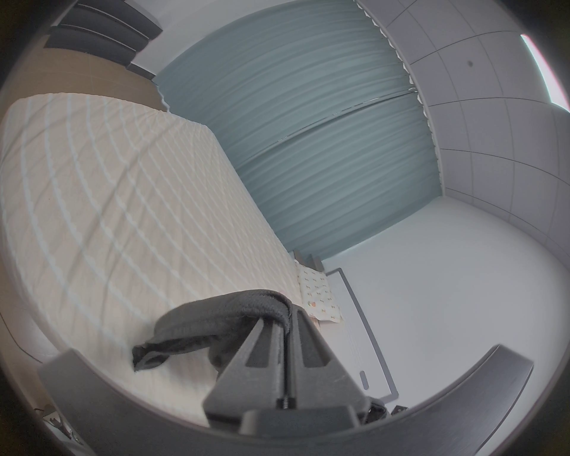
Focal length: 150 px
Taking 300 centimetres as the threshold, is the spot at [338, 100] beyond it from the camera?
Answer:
No.
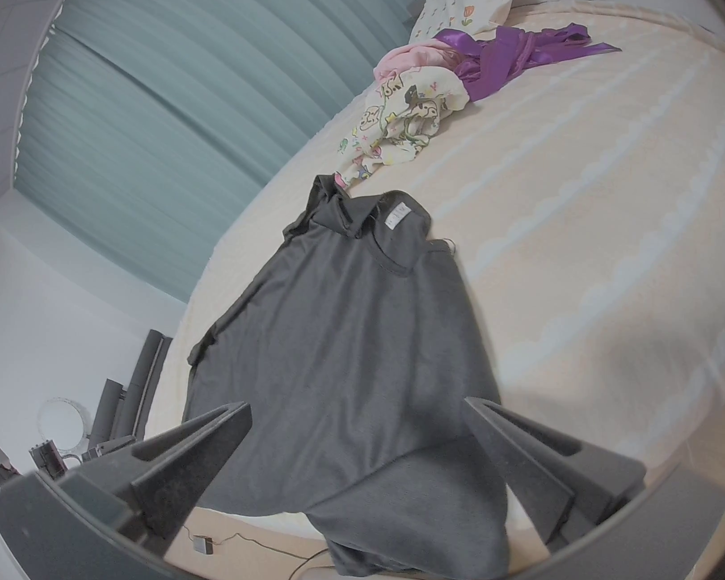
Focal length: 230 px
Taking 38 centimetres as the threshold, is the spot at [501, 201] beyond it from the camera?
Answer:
No.
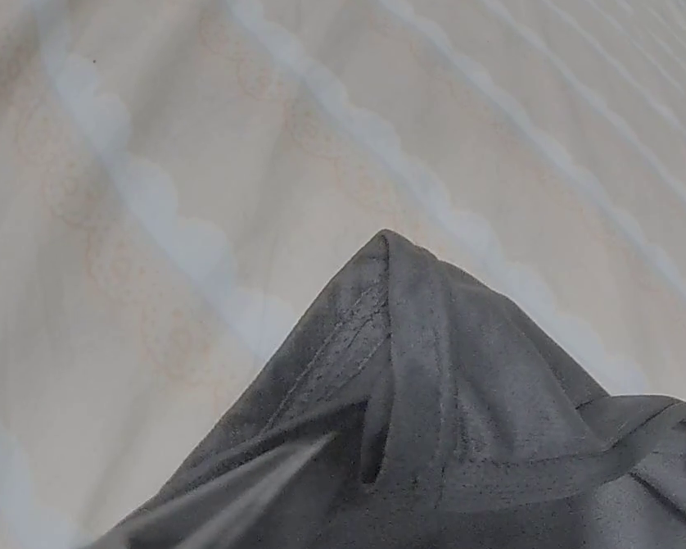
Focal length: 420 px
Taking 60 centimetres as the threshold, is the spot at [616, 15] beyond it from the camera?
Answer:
No.
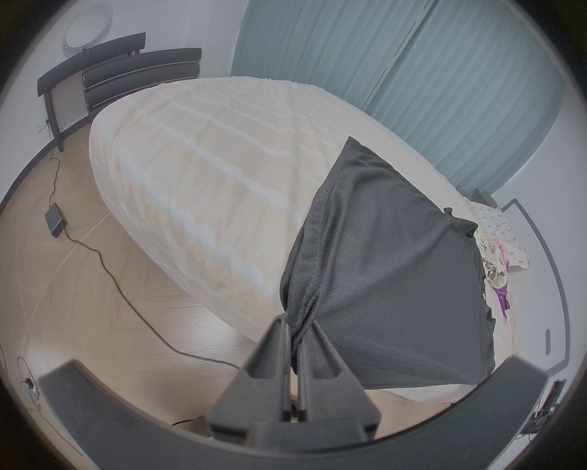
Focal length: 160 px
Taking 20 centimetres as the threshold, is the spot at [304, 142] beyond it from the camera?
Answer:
Yes.
